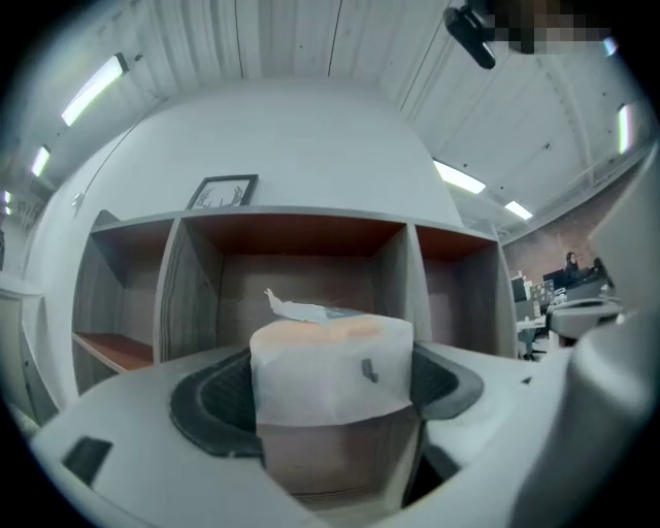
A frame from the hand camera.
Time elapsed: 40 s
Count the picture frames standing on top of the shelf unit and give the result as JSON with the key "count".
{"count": 1}
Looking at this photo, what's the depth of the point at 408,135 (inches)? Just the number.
21.7
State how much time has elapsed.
40 s
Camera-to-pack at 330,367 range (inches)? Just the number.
2.6
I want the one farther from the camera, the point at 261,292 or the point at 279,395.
point at 261,292
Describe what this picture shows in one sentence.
A gripper with dark pads holds a whitish plastic-wrapped package in front of a grey wooden shelf unit, in a room with a white ceiling and bright lights.
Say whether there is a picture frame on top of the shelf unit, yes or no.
Yes, there is.
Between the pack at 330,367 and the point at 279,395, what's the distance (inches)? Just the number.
1.2
